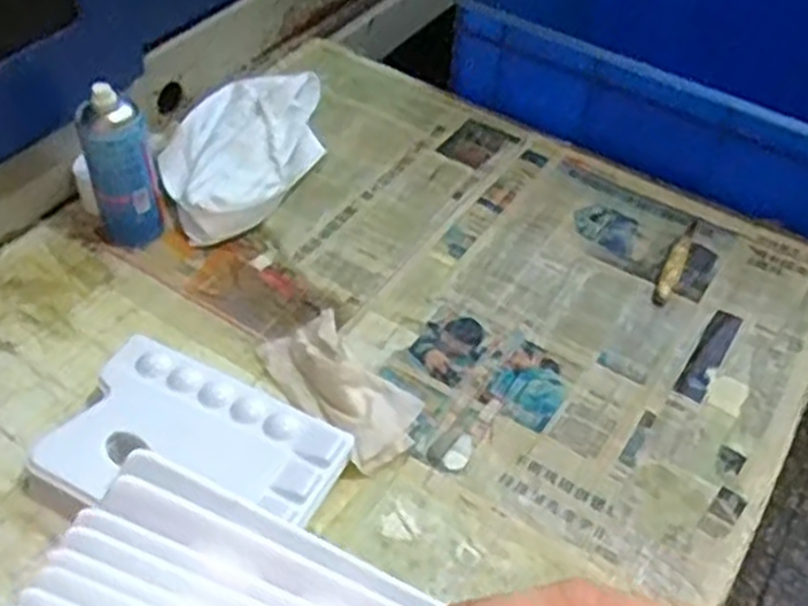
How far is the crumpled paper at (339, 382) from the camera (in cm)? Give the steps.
Edge pixels: (289, 335), (404, 452)
Real span: about 15.6 cm
Span in pixels = sqrt((404 - 289)^2 + (452 - 335)^2) = 164 px
Focal length: about 860 px
Distance from the camera = focal length * real span / span in pixels = 860 * 15.6 / 164 = 81.8 cm
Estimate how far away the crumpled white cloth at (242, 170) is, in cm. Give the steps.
Edge pixels: (157, 168), (320, 94)
Real span: about 22.1 cm
Span in pixels = sqrt((320 - 157)^2 + (168 - 94)^2) = 179 px
Distance from the camera = focal length * real span / span in pixels = 860 * 22.1 / 179 = 106.2 cm
